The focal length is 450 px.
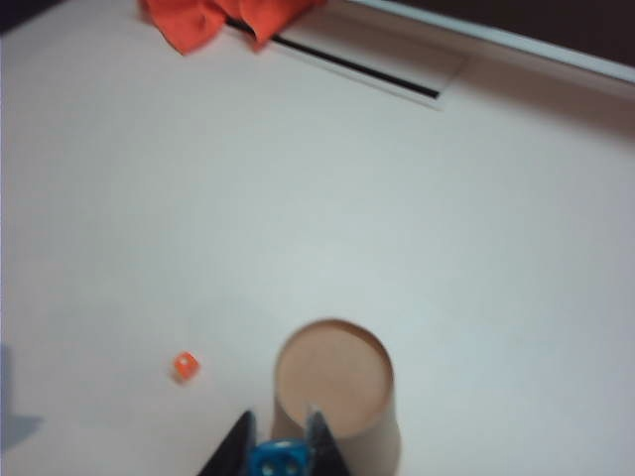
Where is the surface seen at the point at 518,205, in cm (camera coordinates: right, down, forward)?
(16.3, -2.6, 37.9)

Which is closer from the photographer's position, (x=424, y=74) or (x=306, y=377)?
(x=306, y=377)

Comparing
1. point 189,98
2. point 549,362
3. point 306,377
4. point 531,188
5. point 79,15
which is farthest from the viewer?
point 79,15

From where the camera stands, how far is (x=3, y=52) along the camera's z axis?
0.542 metres

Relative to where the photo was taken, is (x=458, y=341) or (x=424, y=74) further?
(x=424, y=74)

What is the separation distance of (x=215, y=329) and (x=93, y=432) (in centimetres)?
9.2

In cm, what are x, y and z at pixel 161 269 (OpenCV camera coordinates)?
(-12.3, 2.5, 34.4)

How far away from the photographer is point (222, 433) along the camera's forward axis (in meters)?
0.270

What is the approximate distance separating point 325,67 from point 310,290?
0.291 m

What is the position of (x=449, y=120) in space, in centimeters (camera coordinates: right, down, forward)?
(12.6, -11.5, 44.9)

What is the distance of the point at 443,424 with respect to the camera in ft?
0.891

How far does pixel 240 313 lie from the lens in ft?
1.047

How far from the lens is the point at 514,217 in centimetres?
37.1

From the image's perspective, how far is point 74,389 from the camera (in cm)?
28.8

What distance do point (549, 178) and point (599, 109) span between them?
0.416 feet

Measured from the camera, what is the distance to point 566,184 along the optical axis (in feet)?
1.287

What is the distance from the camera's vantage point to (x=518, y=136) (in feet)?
1.419

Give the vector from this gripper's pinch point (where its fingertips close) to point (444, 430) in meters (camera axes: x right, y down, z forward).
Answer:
(0.081, 0.078, 0.174)

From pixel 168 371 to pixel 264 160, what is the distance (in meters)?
0.206

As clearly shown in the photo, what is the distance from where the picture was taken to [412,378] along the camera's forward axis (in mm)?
289

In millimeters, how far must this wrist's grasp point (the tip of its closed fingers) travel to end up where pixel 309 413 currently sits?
99

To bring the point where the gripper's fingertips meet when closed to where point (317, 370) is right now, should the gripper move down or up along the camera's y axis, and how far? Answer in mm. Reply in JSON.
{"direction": "down", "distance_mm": 22}

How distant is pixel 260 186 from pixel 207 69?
199mm

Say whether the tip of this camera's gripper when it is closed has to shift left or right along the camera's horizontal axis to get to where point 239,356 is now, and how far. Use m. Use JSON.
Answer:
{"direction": "left", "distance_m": 0.046}

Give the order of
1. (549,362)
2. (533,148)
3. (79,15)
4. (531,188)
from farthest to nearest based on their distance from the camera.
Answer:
(79,15) → (533,148) → (531,188) → (549,362)

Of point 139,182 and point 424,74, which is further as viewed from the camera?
point 424,74
